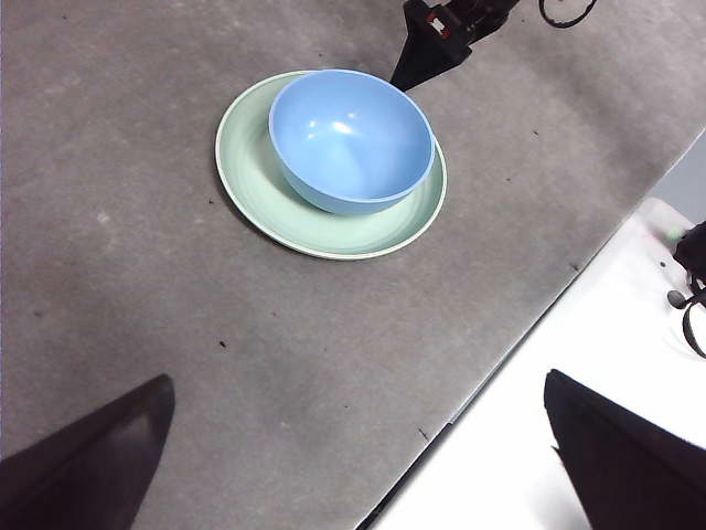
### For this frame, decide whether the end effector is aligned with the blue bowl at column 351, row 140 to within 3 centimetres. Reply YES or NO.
YES

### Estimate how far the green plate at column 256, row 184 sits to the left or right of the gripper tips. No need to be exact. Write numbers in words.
nine centimetres left

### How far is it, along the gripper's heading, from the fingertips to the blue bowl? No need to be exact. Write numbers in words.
thirty-seven centimetres

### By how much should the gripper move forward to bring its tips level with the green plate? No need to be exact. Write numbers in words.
thirty-one centimetres

